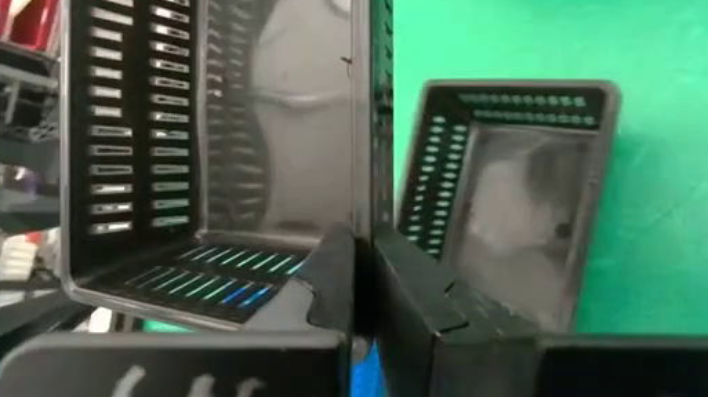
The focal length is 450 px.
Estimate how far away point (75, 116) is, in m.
0.156
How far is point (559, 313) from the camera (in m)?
0.227
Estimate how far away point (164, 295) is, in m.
0.145
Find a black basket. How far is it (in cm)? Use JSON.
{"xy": [512, 139], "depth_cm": 31.0}
